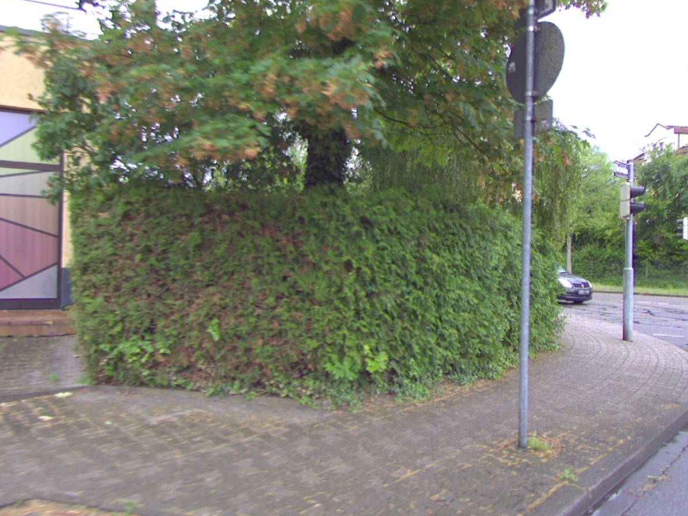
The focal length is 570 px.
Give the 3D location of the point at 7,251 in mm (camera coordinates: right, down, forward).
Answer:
(-4989, -97, 8174)

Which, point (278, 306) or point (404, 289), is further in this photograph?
point (404, 289)

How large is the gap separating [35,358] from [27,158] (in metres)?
3.48

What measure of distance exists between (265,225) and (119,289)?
61.4 inches

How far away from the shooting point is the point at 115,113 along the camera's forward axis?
16.5 feet

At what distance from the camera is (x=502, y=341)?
719 cm

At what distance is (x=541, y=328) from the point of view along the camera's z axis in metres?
8.75

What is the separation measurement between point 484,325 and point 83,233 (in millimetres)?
4395

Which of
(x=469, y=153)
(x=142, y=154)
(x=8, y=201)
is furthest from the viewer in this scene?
(x=8, y=201)

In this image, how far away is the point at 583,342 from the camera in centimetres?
952

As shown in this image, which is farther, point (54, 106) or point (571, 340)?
point (571, 340)

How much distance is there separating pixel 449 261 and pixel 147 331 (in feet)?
10.1

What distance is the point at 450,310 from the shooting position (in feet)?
20.0

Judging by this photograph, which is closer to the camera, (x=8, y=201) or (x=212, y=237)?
(x=212, y=237)

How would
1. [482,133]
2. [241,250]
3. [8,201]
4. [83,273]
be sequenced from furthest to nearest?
[8,201]
[482,133]
[83,273]
[241,250]

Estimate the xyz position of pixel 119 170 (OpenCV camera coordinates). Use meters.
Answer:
(-2.08, -0.78, 5.16)

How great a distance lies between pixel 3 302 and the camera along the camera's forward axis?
8.10 meters

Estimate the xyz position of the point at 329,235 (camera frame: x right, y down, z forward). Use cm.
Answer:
(-12, -19, 495)

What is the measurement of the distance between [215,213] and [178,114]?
1.07 m

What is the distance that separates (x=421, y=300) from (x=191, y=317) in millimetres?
2211

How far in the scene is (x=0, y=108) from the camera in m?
8.08

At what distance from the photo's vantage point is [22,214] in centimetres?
824

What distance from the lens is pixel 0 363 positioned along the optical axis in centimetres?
591
